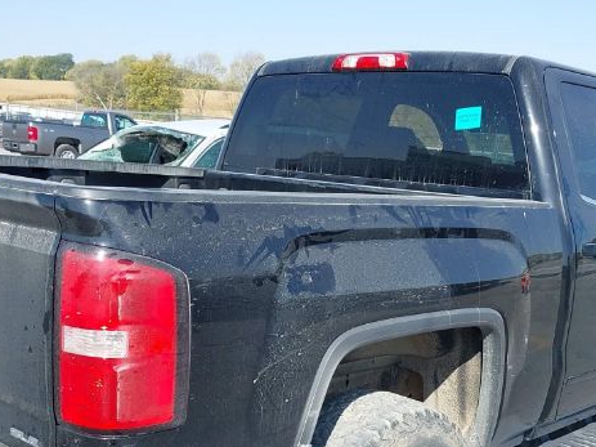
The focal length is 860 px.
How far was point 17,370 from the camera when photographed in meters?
2.23

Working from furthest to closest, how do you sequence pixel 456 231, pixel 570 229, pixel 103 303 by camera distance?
1. pixel 570 229
2. pixel 456 231
3. pixel 103 303

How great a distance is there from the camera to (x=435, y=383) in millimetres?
3279

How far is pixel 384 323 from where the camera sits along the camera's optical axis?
8.61 ft

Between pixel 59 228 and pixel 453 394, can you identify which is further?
pixel 453 394

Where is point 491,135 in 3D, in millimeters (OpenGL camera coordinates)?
(812, 366, -3691)

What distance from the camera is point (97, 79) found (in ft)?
230

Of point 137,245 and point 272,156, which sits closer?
point 137,245

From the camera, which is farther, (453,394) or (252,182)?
(252,182)

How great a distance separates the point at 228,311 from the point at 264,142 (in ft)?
7.79

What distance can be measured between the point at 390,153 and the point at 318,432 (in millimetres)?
1643

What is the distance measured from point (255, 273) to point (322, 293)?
26 centimetres

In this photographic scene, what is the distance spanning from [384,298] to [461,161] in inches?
51.3

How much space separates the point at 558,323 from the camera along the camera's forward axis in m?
3.44

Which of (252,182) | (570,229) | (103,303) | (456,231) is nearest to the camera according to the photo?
(103,303)

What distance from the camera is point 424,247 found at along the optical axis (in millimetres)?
2818

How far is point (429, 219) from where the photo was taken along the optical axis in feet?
9.37

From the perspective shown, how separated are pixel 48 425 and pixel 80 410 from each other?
14cm

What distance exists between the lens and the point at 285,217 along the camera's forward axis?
238cm

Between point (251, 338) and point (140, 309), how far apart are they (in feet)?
1.11

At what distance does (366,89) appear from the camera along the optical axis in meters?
4.10

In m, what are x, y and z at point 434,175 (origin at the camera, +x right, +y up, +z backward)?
(0.60, 0.21, -3.82)

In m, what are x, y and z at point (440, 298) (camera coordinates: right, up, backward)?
(0.47, -0.25, -2.83)
